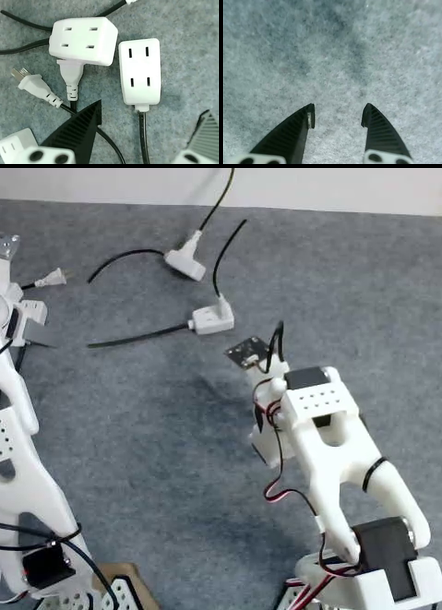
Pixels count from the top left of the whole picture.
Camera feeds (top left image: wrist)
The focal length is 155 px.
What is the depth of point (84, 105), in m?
0.139
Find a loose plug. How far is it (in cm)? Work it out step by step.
Location: (32, 85)
Edge pixels: (33, 95), (42, 77)
Size in the image = √((42 - 33)² + (95 - 77)²) = 20 px
Physical size ≈ 1.8 cm
Depth = focal length × physical size / size in the image = 155 × 1.8 / 20 = 13.9 cm
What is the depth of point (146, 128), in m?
0.129
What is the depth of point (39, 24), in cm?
14.6
